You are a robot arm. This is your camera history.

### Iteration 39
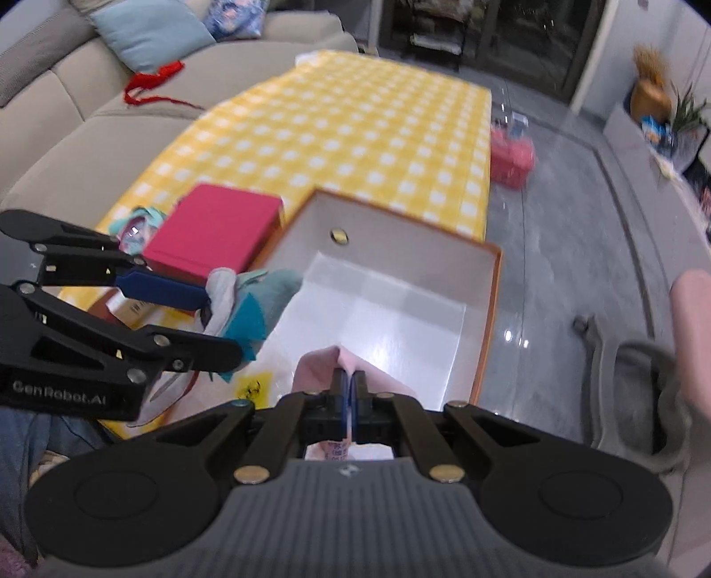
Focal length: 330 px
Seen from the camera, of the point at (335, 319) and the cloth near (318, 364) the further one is the point at (335, 319).
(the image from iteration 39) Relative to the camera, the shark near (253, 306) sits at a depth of 158 mm.
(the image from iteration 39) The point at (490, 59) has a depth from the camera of 2037 mm.

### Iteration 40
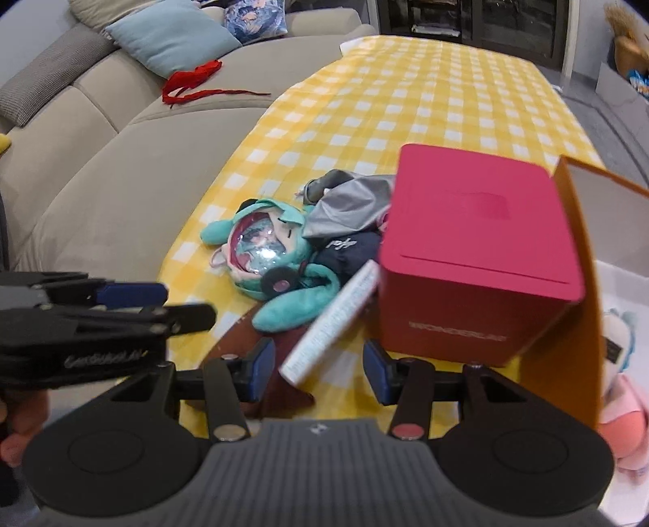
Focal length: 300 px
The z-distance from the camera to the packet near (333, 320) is 194 mm.
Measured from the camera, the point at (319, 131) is 449 mm away.
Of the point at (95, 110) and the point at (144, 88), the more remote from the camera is the point at (144, 88).

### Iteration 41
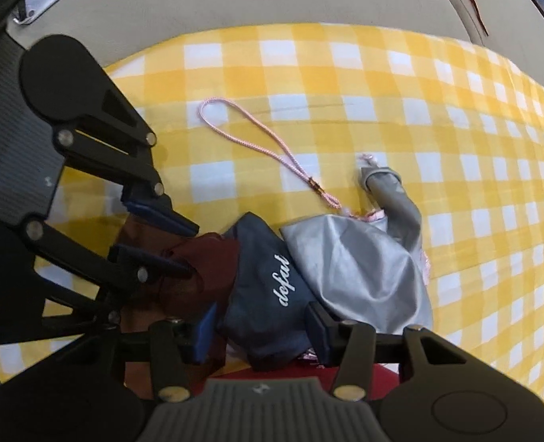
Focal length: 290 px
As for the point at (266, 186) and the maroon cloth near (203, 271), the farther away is the point at (266, 186).
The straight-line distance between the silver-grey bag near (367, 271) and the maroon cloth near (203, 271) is 101 mm.
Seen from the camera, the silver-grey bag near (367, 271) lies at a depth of 179 mm.
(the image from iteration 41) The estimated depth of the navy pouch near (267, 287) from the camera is 164 mm.
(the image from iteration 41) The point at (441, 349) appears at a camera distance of 71 mm.

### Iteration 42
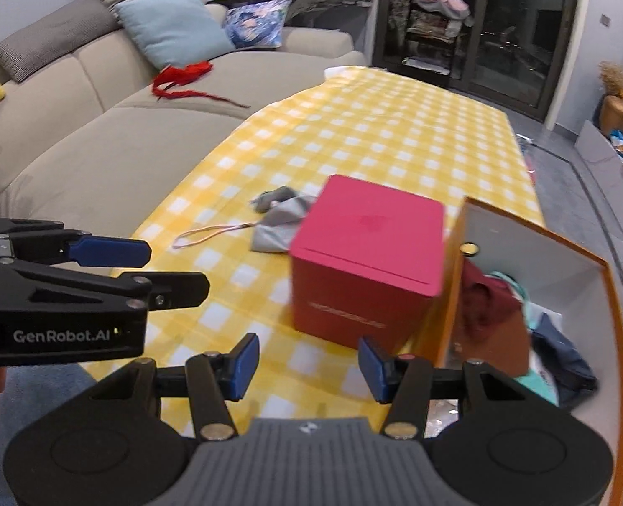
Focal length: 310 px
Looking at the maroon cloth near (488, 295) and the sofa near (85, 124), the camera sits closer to the maroon cloth.
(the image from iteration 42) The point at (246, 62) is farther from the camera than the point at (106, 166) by 465 mm.

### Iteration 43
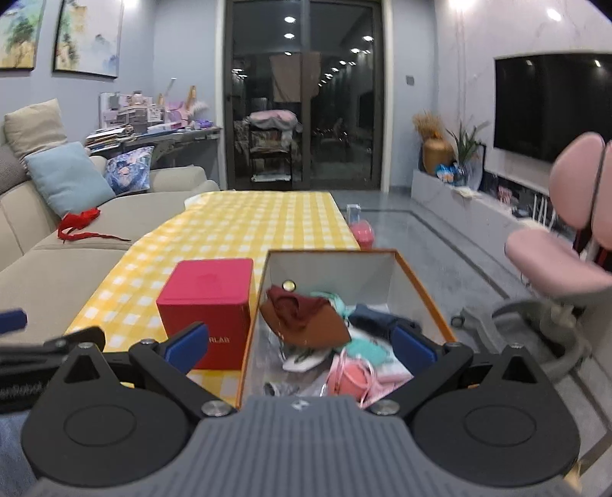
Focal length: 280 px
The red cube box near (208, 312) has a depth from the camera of 325 mm.
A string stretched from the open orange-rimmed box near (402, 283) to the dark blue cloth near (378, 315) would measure 72 mm.
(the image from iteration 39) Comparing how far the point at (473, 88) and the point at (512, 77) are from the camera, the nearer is the point at (473, 88).
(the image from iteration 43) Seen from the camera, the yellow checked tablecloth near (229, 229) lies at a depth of 841 mm.
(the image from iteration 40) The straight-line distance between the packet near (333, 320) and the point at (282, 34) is 1337 mm.
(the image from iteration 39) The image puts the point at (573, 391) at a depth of 762 mm.
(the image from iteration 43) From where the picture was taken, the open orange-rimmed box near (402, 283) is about 429 mm away.
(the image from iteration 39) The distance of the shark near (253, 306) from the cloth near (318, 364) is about 43 mm.
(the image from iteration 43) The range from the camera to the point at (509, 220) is 1369 mm.
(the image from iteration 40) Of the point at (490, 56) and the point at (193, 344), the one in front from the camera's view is the point at (193, 344).
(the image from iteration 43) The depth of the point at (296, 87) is 2609 mm.
